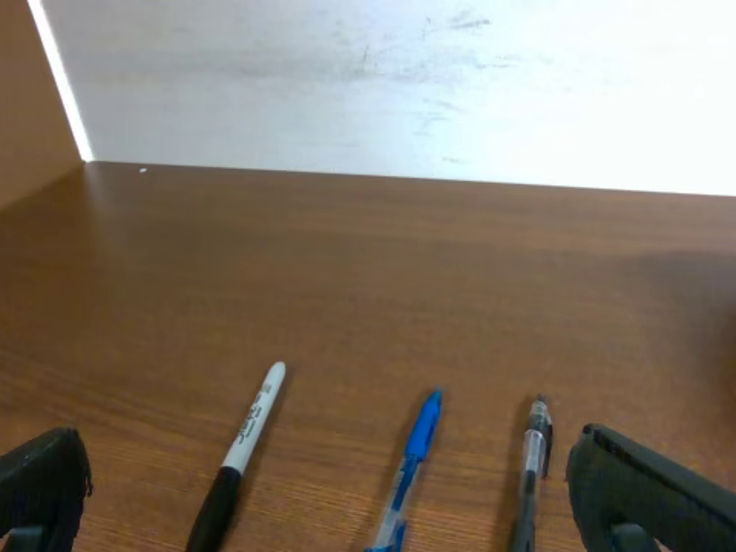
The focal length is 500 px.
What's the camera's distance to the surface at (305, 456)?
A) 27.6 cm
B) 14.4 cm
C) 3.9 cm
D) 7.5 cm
A
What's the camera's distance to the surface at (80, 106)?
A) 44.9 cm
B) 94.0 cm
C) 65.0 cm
C
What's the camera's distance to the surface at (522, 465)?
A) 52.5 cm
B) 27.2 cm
B
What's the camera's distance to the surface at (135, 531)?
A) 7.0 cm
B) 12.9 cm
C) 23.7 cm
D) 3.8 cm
C
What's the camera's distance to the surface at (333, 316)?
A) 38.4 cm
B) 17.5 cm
A
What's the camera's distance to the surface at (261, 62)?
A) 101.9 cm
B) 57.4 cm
B
